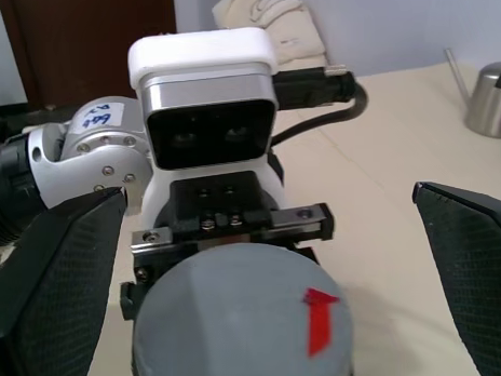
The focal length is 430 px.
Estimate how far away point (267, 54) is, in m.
0.13
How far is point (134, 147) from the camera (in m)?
0.21
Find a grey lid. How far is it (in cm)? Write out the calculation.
Position in the image: (220, 338)
Edges: (135, 332), (351, 332)
Apparent span = 351 - 135 = 216 px
Real span ≈ 4.4 cm
Distance = focal length · real span / apparent span = 430 · 4.4 / 216 = 8.8 cm
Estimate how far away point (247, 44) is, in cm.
12.5
